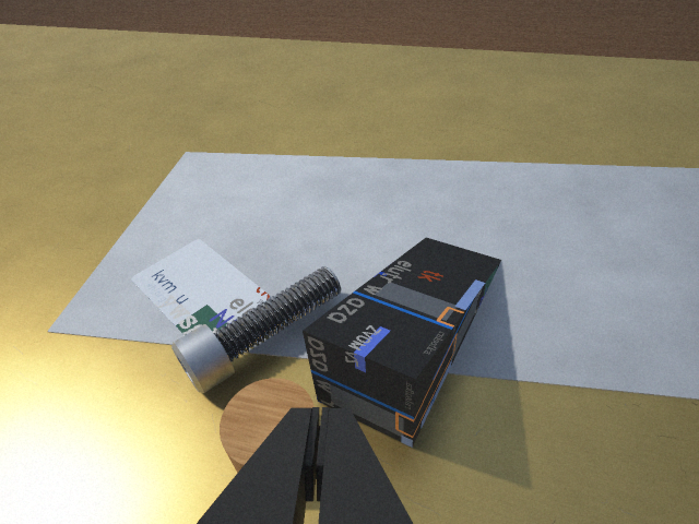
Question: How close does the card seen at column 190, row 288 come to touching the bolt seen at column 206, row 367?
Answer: 0.010 meters

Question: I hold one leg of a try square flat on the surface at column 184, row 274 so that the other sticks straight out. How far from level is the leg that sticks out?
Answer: 90°

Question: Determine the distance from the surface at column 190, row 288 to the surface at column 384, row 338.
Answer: 0.157 meters

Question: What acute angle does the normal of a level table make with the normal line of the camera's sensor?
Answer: 46°

